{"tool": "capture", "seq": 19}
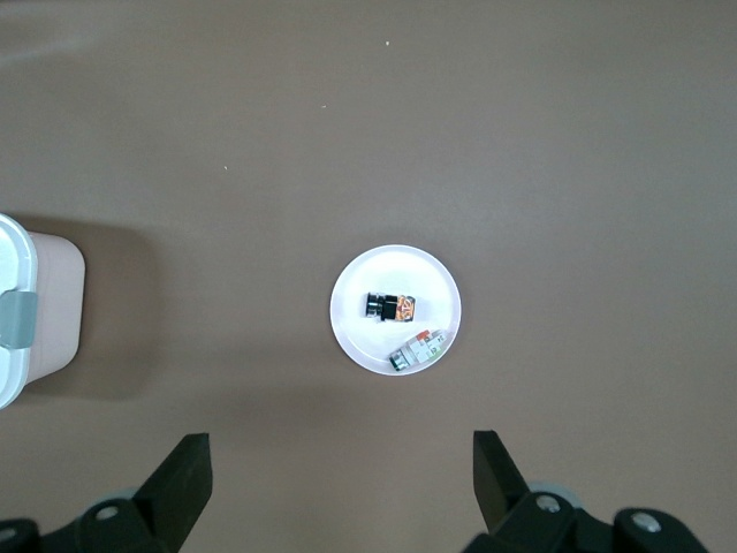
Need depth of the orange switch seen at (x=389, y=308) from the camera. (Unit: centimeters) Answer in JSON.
{"estimate_cm": 61.7}
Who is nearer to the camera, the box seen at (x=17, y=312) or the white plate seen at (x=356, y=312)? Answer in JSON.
{"estimate": "box"}
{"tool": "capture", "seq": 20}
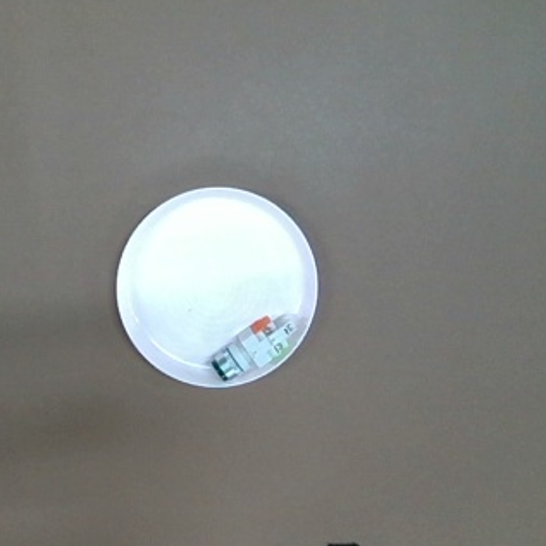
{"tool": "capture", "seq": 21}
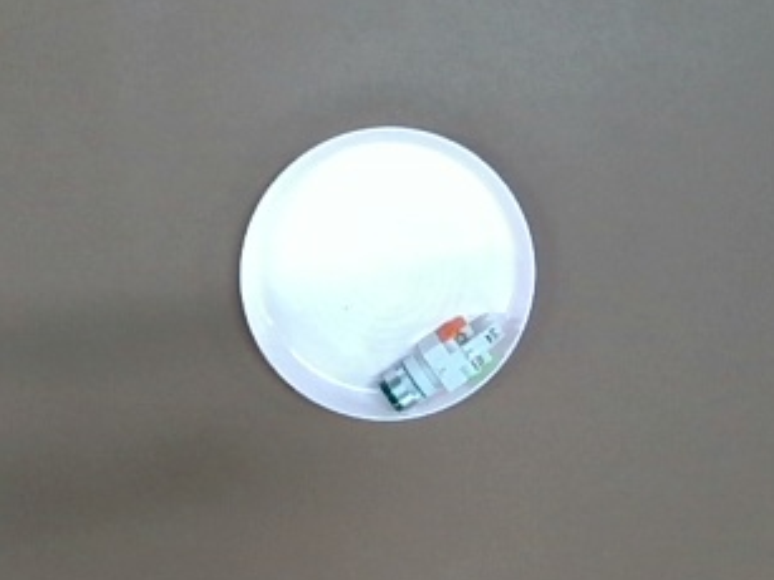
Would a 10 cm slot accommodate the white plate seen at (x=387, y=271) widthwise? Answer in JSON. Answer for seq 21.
{"estimate": false}
